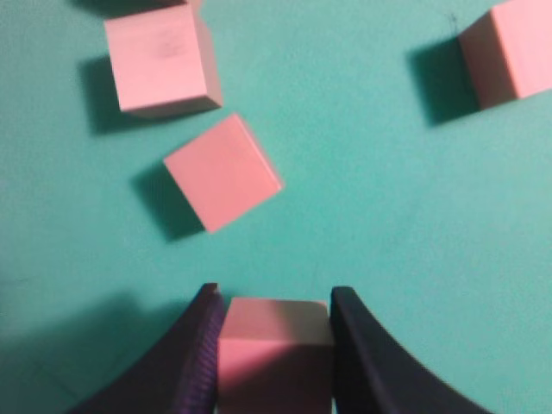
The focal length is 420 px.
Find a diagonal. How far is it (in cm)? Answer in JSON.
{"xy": [222, 172], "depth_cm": 14.3}
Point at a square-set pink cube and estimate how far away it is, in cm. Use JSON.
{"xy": [160, 59], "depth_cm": 14.1}
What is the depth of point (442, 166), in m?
0.17
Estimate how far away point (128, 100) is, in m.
0.14
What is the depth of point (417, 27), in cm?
16.6
